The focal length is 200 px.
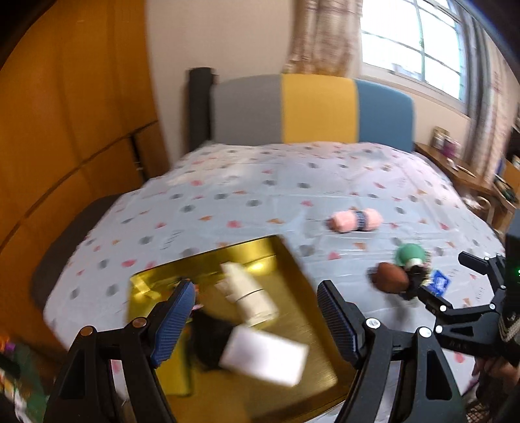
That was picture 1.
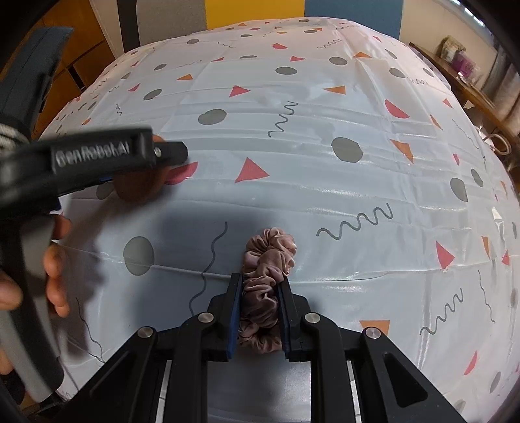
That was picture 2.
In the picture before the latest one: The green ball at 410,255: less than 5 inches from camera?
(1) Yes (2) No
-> 2
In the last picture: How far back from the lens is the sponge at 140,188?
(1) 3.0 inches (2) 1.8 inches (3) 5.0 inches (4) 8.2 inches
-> 3
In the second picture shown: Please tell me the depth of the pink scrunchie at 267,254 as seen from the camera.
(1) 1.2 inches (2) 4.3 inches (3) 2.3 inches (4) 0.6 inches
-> 2
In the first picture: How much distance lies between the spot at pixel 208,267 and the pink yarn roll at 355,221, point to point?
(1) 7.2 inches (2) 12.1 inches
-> 2
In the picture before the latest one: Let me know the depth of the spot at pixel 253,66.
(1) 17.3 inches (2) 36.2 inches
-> 2
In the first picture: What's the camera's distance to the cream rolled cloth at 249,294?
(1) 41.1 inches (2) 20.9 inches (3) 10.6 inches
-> 3
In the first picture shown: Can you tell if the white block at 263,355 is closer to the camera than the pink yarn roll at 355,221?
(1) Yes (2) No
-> 1
